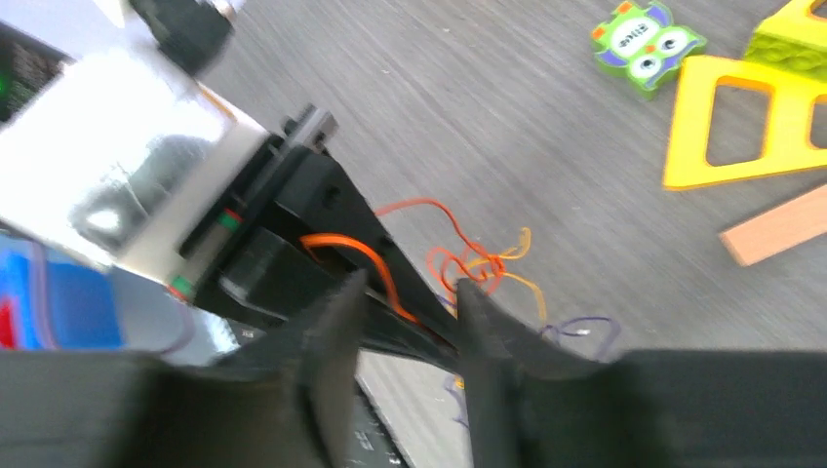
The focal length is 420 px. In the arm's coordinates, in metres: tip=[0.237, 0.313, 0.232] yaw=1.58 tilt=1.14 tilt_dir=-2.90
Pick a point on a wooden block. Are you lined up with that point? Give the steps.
Wooden block: pixel (791, 224)
Spot straight below the gripper: (533, 304)
Gap right in the picture ~ 0.165 m
Gap up in the picture ~ 0.046 m
Picture right, in the arm's axes = (cos(yaw), sin(yaw)) = (cos(1.58), sin(1.58)) = (-0.009, 1.000)
Picture up, in the arm's axes = (-sin(yaw), cos(yaw)) = (-1.000, -0.009)
Move = gap right * picture right + gap up * picture up = 0.165 * (-0.009, 1.000) + 0.046 * (-1.000, -0.009) = (-0.047, 0.165) m
New position = tip + move = (0.237, 0.313) + (-0.047, 0.165) = (0.190, 0.478) m
Length of the move = sqrt((-0.047)**2 + 0.165**2) = 0.172 m
Lined up (within 0.02 m)? 0.172 >= 0.02, so no
